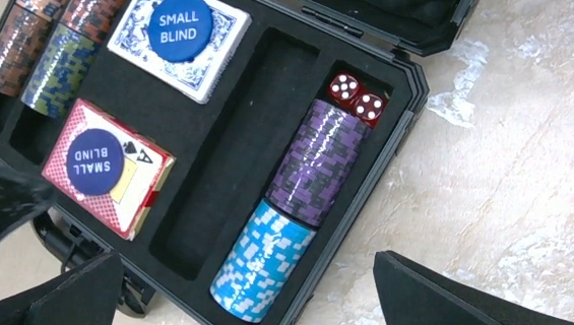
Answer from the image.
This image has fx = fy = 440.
In terms of depth, which comes first from the camera: the surface at (334, 127) or the surface at (525, 7)?
Answer: surface at (334, 127)
In terms of depth, which comes first from the camera: the surface at (275, 287) or the surface at (132, 316)?
Answer: surface at (275, 287)
Compute the depth of the surface at (110, 151) in camera coordinates. I need it in cm. Just the number.
Answer: 29.8
What depth does the camera see the surface at (123, 188) at? I need it in cm. Just the number.
Answer: 29.7
what is distance of the surface at (136, 103) to the camera
I need it in cm. Just the number.
Answer: 30.7
